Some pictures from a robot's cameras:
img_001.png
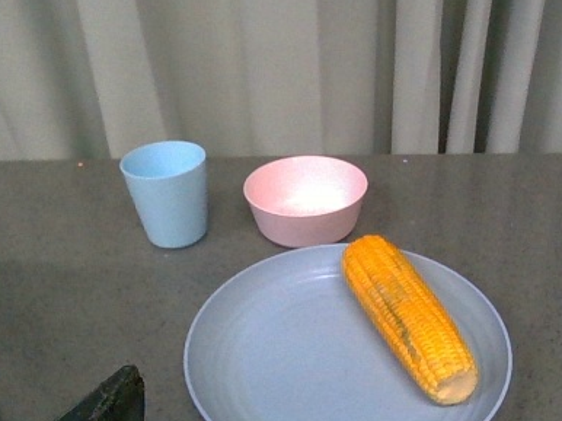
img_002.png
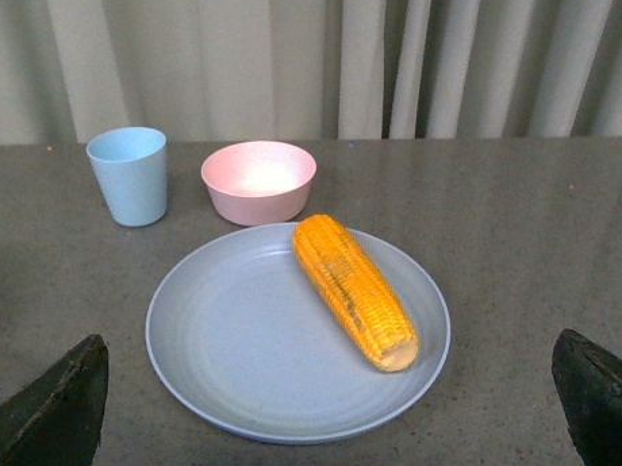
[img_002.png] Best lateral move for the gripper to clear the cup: right.
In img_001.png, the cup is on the left.
